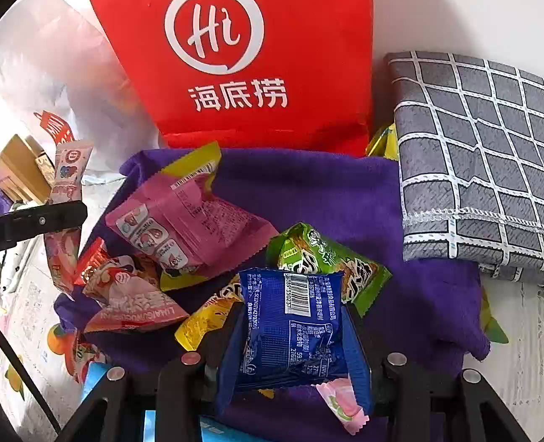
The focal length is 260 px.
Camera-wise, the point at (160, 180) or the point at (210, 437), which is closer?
point at (210, 437)

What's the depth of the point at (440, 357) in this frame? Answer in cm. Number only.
11.0

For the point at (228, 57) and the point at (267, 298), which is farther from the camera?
point at (228, 57)

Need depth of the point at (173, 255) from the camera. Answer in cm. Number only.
17.1

